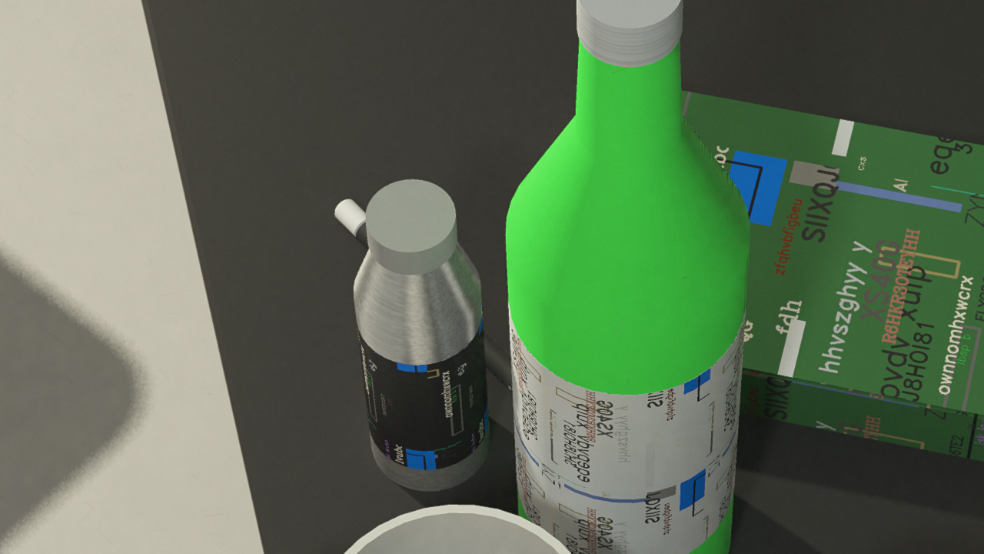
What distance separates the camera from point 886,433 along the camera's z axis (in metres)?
1.116

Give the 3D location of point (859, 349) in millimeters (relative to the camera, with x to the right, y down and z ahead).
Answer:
(134, 26, 1110)

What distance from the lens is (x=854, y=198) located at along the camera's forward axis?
1.149m

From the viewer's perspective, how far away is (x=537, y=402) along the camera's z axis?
987 mm

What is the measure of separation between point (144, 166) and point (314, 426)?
3.979 feet

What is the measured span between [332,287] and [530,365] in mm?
210

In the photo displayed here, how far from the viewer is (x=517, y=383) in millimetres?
999

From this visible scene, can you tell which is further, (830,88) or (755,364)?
(830,88)

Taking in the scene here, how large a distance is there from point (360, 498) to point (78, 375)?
1.128m

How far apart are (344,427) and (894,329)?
8.08 inches

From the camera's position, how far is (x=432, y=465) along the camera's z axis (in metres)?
1.100

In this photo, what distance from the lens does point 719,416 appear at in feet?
3.259

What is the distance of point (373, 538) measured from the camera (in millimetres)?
971

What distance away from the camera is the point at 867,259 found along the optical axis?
44.59 inches

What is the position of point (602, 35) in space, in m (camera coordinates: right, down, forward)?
(0.031, -0.067, 0.853)

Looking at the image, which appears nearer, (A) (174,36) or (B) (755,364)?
(B) (755,364)

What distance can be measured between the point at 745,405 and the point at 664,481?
0.129m

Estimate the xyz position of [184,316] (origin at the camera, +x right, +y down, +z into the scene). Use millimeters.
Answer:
(-226, 29, 2240)

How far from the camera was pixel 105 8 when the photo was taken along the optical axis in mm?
2412

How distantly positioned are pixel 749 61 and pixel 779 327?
0.495ft

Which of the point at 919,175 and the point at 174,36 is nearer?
the point at 919,175
